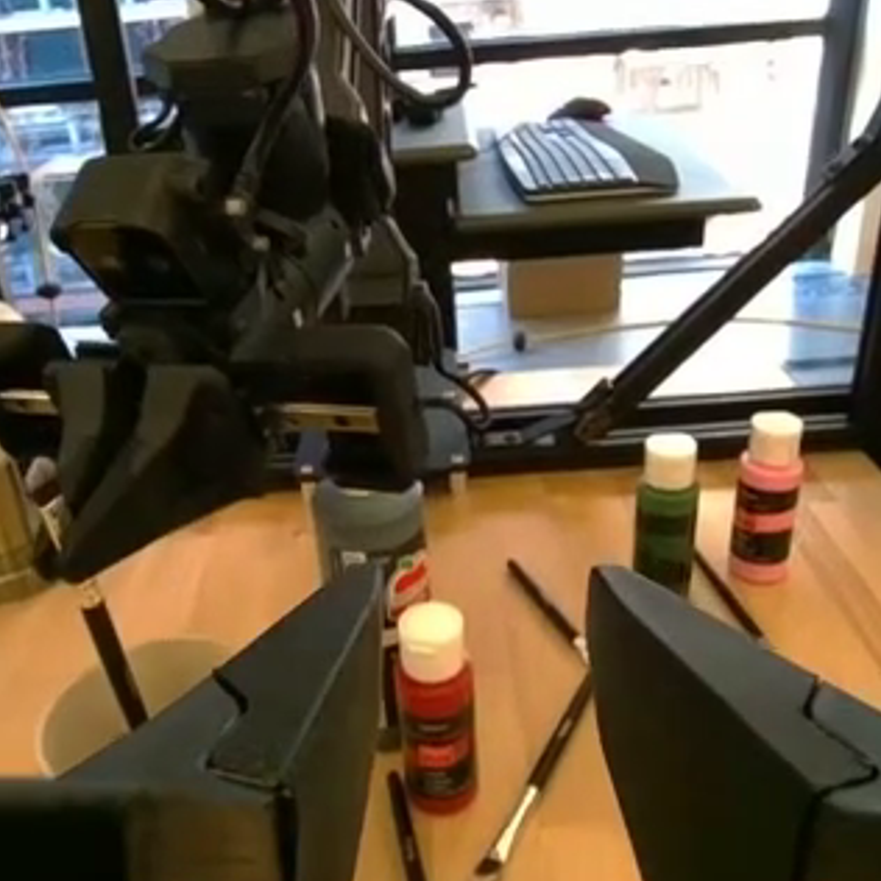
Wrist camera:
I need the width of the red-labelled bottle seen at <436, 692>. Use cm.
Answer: 2.9 centimeters.
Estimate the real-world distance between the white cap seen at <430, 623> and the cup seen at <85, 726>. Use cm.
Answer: 13.9 centimeters.
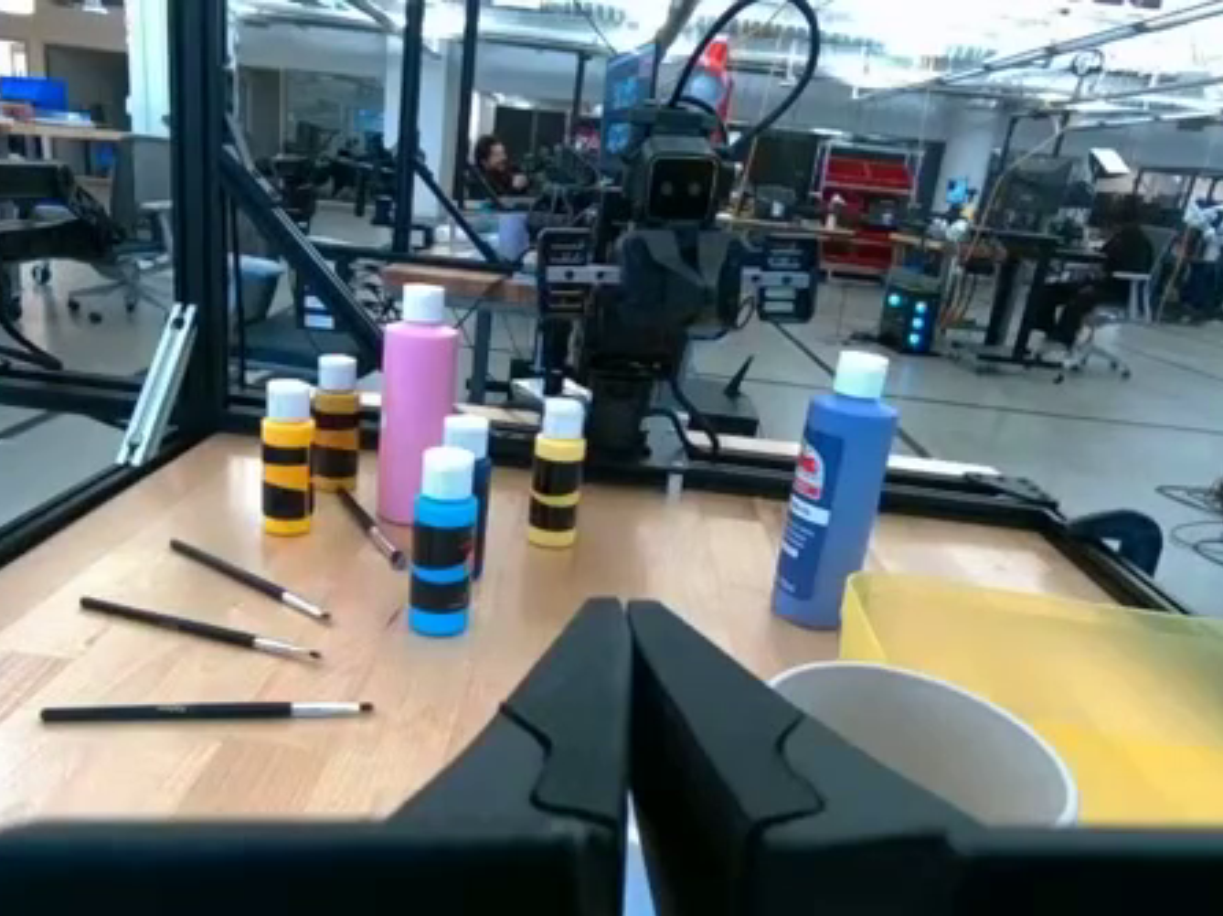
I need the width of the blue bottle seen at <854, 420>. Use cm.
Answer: 4.6 centimeters.
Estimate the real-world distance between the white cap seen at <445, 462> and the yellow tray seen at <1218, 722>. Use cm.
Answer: 41.4 centimeters.
